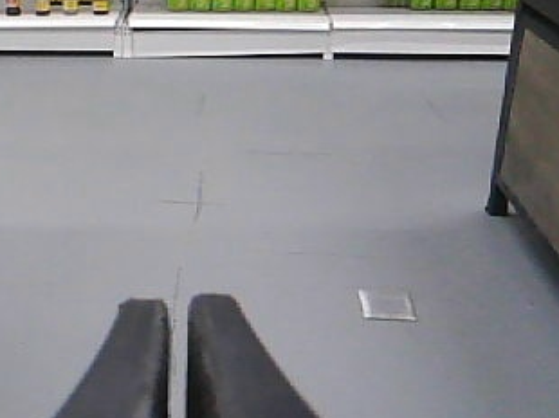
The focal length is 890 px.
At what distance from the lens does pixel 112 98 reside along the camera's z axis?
330.2 cm

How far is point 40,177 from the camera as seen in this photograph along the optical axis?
8.483ft

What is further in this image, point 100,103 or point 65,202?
point 100,103

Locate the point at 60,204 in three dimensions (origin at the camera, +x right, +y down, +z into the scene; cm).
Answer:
(-60.5, -1.0, 242.4)

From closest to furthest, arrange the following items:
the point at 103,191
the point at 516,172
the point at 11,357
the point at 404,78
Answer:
the point at 11,357, the point at 516,172, the point at 103,191, the point at 404,78

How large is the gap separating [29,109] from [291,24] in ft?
4.13

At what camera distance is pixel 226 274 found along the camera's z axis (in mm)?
2109

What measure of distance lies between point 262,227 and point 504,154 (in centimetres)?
64.4

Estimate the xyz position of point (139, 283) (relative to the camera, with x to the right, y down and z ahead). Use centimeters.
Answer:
(-32.2, 17.4, 205.1)

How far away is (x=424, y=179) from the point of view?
269.7cm

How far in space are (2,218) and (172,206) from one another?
18.10 inches

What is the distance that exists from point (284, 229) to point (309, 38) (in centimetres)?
170.4

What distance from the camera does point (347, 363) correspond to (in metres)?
1.82

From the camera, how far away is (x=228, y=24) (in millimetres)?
3824

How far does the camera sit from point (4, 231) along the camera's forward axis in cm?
225.9

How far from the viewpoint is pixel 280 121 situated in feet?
10.29

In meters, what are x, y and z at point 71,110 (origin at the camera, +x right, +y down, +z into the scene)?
(-0.753, -0.354, 3.156)

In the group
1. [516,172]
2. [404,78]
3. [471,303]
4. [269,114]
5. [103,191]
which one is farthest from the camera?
[404,78]

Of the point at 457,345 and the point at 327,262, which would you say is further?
the point at 327,262

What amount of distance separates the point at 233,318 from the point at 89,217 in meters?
2.31

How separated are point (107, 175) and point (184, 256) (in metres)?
0.57

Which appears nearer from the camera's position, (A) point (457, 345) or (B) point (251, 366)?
(B) point (251, 366)

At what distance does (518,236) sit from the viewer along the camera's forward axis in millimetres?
2372
